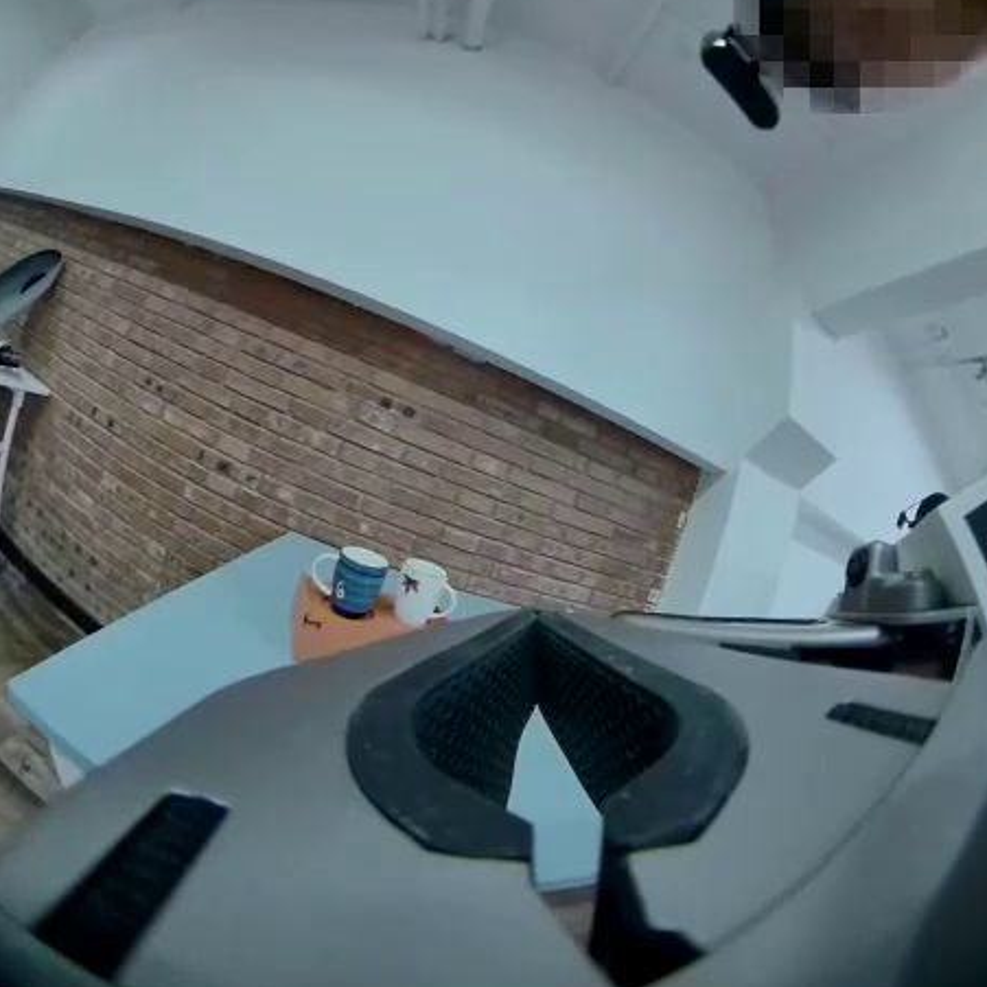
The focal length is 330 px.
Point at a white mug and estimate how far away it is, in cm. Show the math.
Location: (425, 587)
Opposite edges: (399, 591), (454, 591)
Apparent size = 454 − 399 = 55 px
Real size ≈ 8.7 cm
Depth = focal length × real size ÷ apparent size = 330 × 8.7 ÷ 55 = 52.2 cm
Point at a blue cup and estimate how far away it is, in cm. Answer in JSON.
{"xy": [357, 581], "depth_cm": 41.9}
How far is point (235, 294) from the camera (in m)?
0.762
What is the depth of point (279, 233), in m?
0.689
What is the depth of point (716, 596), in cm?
98.5
